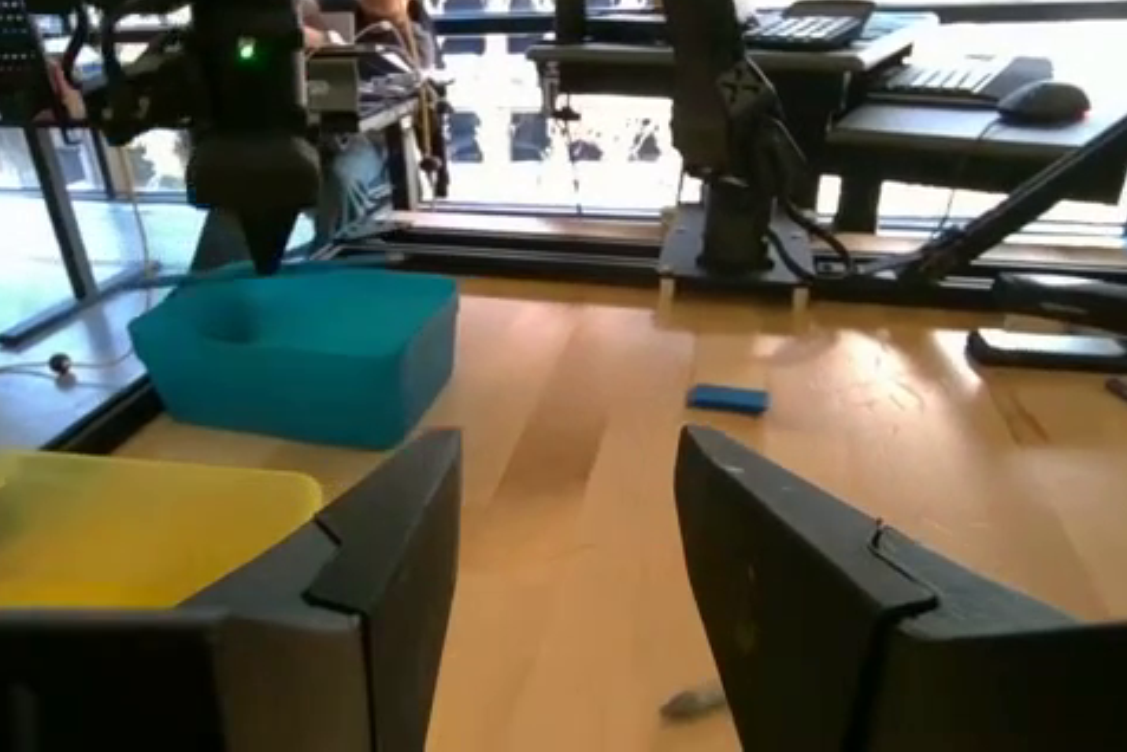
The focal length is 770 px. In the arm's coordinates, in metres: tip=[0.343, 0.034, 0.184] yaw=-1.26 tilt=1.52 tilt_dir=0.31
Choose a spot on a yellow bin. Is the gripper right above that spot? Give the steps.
Yellow bin: at (17, 528)
Where the gripper would land: below the image
Offset right in the image ≈ -0.247 m
Offset up in the image ≈ 0.206 m
Image right, in the arm's axes = (cos(yaw), sin(yaw)) = (cos(-1.26), sin(-1.26)) = (0.306, -0.952)
Image up, in the arm's axes = (-sin(yaw), cos(yaw)) = (0.952, 0.306)
Move = offset right · image right + offset up · image up = -0.247 · (0.306, -0.952) + 0.206 · (0.952, 0.306) = (0.121, 0.298) m
Goal = tip + move = (0.343, 0.034) + (0.121, 0.298) = (0.464, 0.332) m
Length of the move = √(0.121² + 0.298²) = 0.322 m
Lined up (within 0.02 m)? 0.322 ≥ 0.02, so no
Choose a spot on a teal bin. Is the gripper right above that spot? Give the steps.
Teal bin: at (301, 358)
Where the gripper would land: below the image
Offset right in the image ≈ -0.135 m
Offset up in the image ≈ 0.325 m
Image right, in the arm's axes = (cos(yaw), sin(yaw)) = (cos(-1.26), sin(-1.26)) = (0.306, -0.952)
Image up, in the arm's axes = (-sin(yaw), cos(yaw)) = (0.952, 0.306)
Move = offset right · image right + offset up · image up = -0.135 · (0.306, -0.952) + 0.325 · (0.952, 0.306) = (0.268, 0.228) m
Goal = tip + move = (0.343, 0.034) + (0.268, 0.228) = (0.611, 0.262) m
Length of the move = √(0.268² + 0.228²) = 0.352 m
Lined up (within 0.02 m)? 0.352 ≥ 0.02, so no
